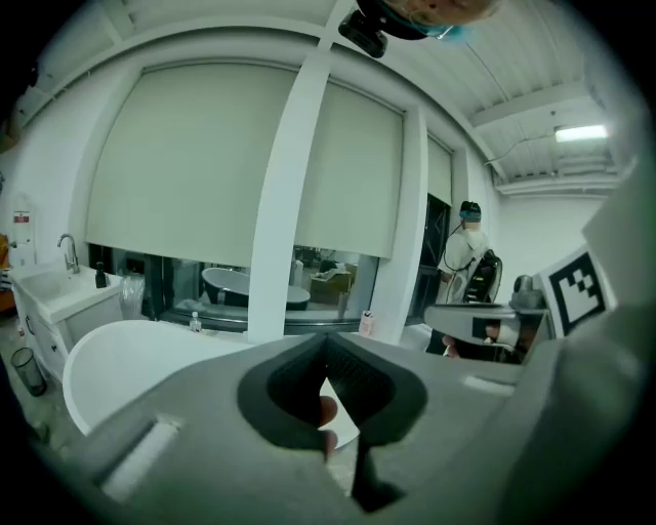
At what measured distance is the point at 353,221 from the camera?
1.03 meters

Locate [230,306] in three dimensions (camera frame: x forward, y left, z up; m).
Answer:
(1.304, 0.944, -0.436)

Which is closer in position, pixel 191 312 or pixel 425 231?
pixel 191 312

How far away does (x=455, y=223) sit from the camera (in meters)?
1.43

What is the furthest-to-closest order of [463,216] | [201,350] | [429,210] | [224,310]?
[429,210]
[224,310]
[463,216]
[201,350]

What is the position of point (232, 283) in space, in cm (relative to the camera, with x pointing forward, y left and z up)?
(150.8, 104.5, -24.9)

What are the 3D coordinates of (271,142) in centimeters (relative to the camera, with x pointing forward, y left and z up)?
(78.3, 35.5, 73.2)

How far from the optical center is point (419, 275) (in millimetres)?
1761

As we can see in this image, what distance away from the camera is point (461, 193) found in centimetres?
134.6

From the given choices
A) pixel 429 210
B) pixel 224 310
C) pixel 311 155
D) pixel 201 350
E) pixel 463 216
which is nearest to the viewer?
pixel 201 350

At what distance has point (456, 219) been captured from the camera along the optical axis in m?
1.42

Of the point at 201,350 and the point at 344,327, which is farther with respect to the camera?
the point at 344,327

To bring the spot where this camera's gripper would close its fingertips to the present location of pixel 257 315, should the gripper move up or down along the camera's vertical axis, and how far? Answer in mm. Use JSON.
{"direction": "down", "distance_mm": 243}

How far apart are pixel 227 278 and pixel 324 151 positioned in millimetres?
1553

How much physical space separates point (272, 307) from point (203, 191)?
30.73 inches

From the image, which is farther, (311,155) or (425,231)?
(425,231)

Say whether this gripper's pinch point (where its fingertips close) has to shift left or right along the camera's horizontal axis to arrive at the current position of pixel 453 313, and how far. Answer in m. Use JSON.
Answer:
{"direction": "right", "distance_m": 0.120}

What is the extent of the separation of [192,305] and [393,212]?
74.01 inches

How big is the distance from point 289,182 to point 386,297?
1071mm

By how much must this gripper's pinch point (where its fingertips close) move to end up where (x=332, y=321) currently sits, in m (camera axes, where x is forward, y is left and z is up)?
(1.270, -0.028, -0.513)

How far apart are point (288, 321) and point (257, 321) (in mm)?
486

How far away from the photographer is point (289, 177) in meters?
0.74

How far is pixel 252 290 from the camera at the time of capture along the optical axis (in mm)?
747

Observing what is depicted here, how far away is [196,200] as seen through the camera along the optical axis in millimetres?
699

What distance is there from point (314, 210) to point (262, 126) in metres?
0.65

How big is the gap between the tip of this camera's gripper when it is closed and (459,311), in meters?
0.12

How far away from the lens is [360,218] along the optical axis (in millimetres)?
1052
